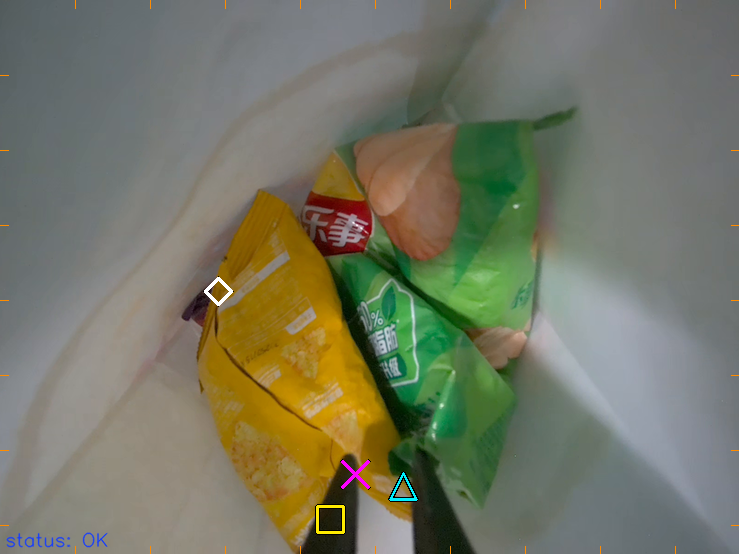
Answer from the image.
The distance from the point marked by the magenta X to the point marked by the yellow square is 1.6 cm.
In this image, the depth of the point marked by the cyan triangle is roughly 10.8 cm.
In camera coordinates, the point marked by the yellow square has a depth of 6.7 cm.
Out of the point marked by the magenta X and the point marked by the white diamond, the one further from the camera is the point marked by the white diamond.
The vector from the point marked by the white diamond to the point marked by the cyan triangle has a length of 11.7 cm.
